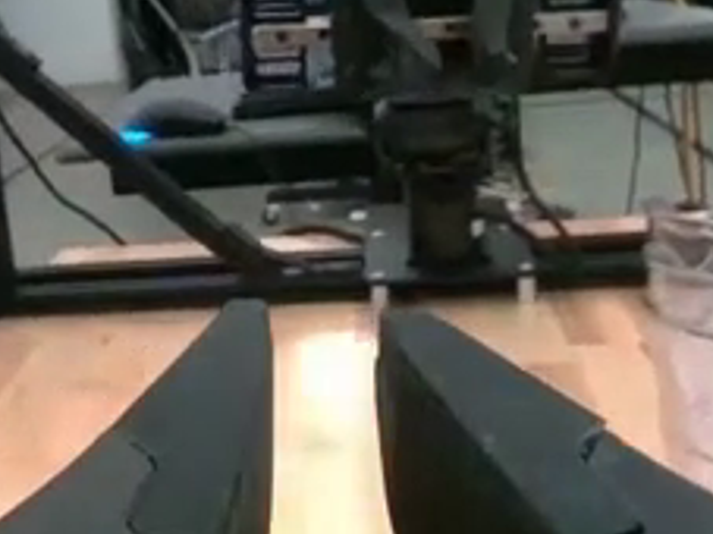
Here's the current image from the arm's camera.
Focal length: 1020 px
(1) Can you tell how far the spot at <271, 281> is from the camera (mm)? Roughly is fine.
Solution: 801 mm
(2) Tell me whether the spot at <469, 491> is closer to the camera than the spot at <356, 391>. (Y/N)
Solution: Y
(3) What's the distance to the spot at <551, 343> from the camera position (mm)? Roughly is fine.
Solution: 703 mm
